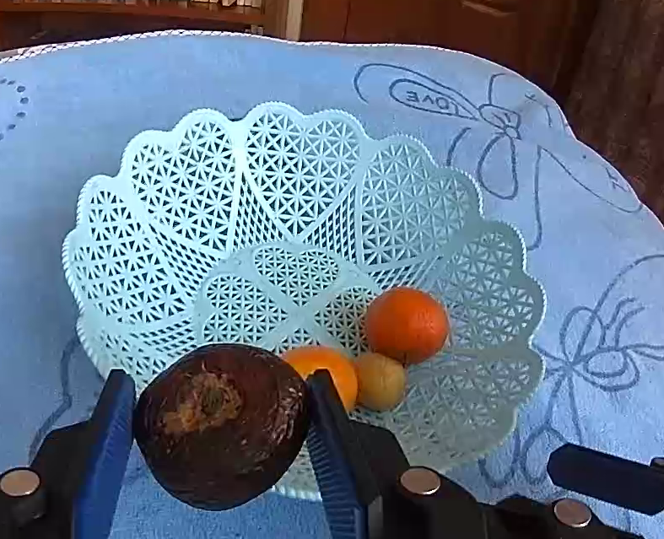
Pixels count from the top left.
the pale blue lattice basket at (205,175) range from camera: 27.4 cm.
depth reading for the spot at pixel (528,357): 21.5 cm.
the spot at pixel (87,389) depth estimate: 20.5 cm.
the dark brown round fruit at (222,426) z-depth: 10.8 cm.
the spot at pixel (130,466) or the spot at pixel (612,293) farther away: The spot at pixel (612,293).
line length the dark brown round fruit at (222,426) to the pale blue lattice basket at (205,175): 19.2 cm.
